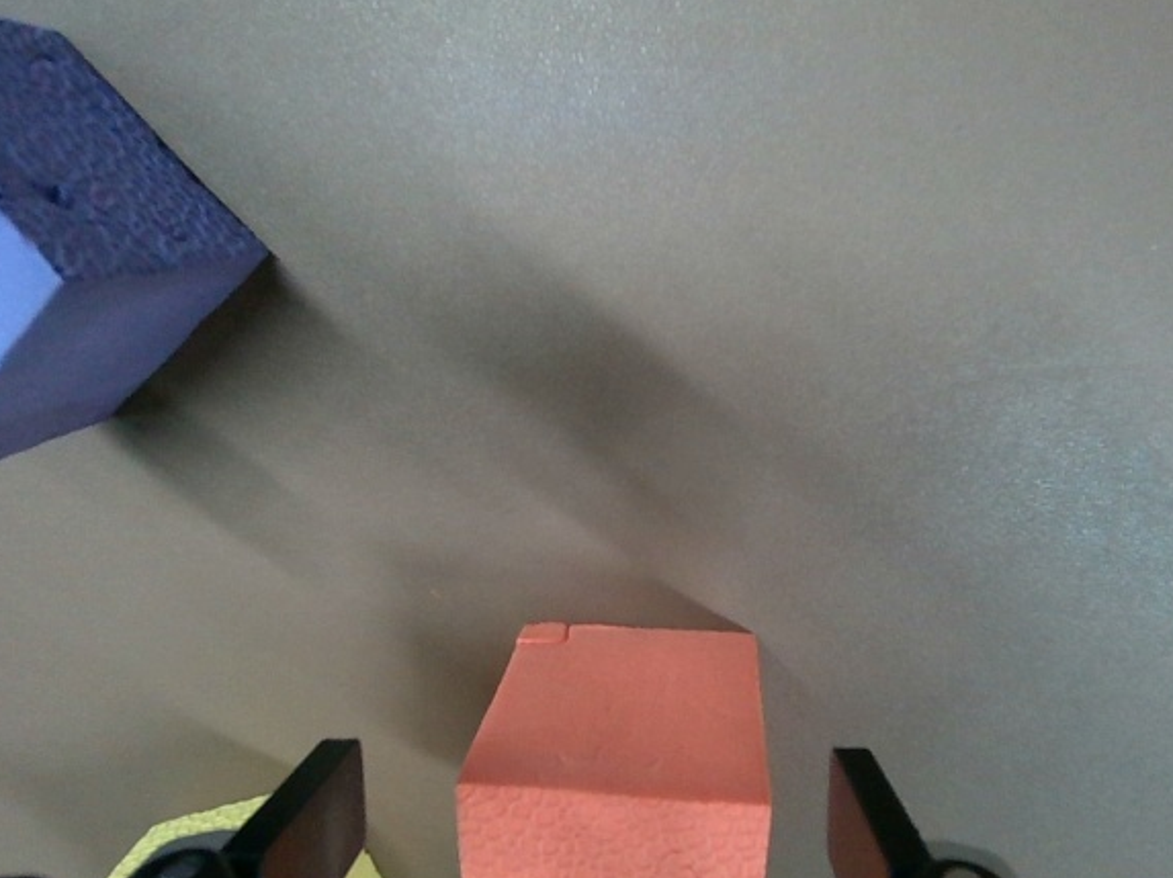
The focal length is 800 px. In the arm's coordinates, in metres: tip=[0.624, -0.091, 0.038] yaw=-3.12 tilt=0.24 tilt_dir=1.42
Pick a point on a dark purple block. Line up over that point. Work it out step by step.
Dark purple block: pixel (91, 293)
Where the gripper would land: (597, 787)
Gap right in the image ≈ -0.080 m
Gap up in the image ≈ 0.102 m
Image right, in the arm's axes = (cos(yaw), sin(yaw)) = (cos(-3.12), sin(-3.12)) = (-1.000, -0.022)
Image up, in the arm's axes = (-sin(yaw), cos(yaw)) = (0.022, -1.000)
Move = gap right * image right + gap up * image up = -0.080 * (-1.000, -0.022) + 0.102 * (0.022, -1.000) = (0.082, -0.100) m
Goal = tip + move = (0.624, -0.091) + (0.082, -0.100) = (0.706, -0.191) m
Distance to move = sqrt(0.082^2 + (-0.100)^2) = 0.129 m
Lined up before the move (within 0.02 m)? 0.129 >= 0.02, so no
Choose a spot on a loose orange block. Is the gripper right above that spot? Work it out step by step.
Loose orange block: pixel (615, 797)
Where the gripper would land: (597, 787)
Gap right in the image ≈ 0.005 m
Gap up in the image ≈ 0.010 m
Image right, in the arm's axes = (cos(yaw), sin(yaw)) = (cos(-3.12), sin(-3.12)) = (-1.000, -0.022)
Image up, in the arm's axes = (-sin(yaw), cos(yaw)) = (0.022, -1.000)
Move = gap right * image right + gap up * image up = 0.005 * (-1.000, -0.022) + 0.010 * (0.022, -1.000) = (-0.005, -0.010) m
Goal = tip + move = (0.624, -0.091) + (-0.005, -0.010) = (0.619, -0.101) m
Distance to move = sqrt((-0.005)^2 + (-0.010)^2) = 0.011 m
Lined up (within 0.02 m)? 0.011 < 0.02, so yes
